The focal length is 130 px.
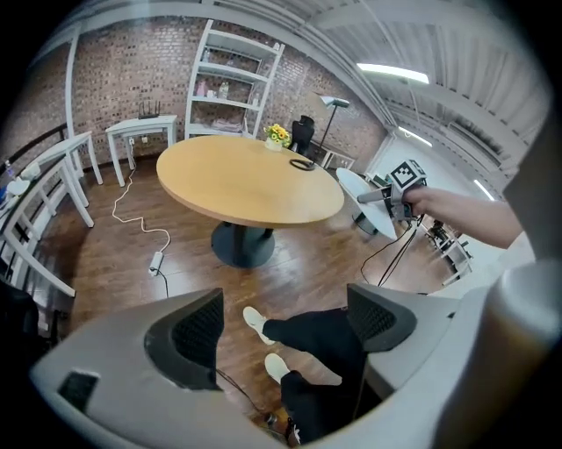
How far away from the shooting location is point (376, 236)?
205.4 cm

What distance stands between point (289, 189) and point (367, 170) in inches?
258.94

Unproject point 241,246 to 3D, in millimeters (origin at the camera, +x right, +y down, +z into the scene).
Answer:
(-273, 164, 861)

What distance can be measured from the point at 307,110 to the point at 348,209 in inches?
89.56

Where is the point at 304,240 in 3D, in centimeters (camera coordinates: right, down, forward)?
(23.9, 20.0, 143.7)

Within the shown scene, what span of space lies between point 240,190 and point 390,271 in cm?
215.3

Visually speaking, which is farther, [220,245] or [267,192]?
[220,245]

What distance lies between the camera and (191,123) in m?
1.59

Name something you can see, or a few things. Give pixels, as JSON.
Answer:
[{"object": "white slipper", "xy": [277, 367]}]

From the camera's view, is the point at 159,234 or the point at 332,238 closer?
the point at 159,234

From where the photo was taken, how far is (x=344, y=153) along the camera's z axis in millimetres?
2946

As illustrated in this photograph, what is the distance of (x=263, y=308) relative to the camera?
32.55 inches

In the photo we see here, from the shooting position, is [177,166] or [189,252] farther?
[189,252]

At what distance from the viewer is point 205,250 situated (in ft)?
3.25

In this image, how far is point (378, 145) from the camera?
4.39 metres

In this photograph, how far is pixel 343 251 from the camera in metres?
1.51

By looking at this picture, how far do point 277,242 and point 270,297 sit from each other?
54.3 cm

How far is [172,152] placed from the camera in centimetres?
48.2
